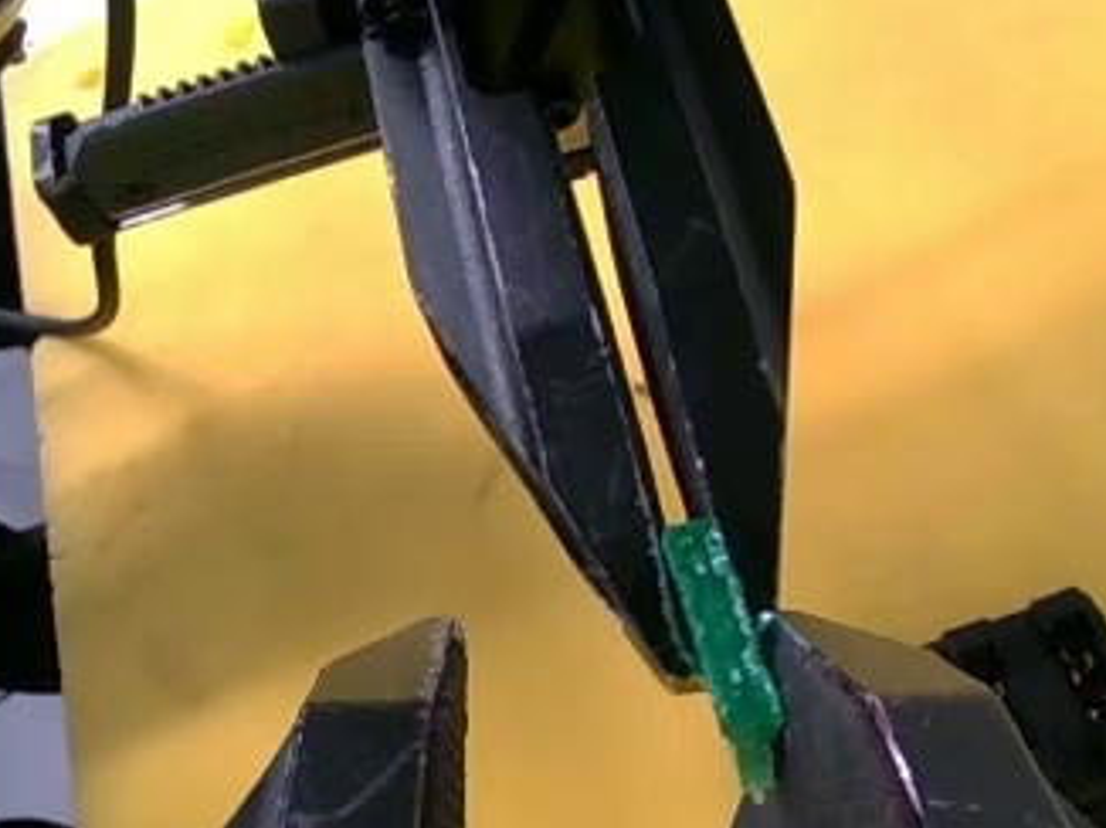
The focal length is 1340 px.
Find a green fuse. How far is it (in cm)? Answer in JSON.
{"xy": [724, 636], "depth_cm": 10.2}
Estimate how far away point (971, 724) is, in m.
0.075
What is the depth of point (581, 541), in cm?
11.2
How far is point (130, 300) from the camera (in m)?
0.409
